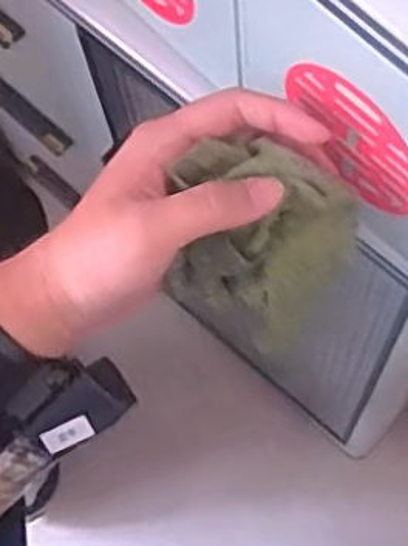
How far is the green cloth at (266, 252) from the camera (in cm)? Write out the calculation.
Opposite edges: (174, 164), (335, 278)
True size ≈ 9.3 cm
Size in the image = √((335 − 174)² + (278 − 164)²) = 197 px
Focal length ≈ 870 px
Distance from the camera = focal length × true size / size in the image = 870 × 9.3 / 197 = 41.1 cm
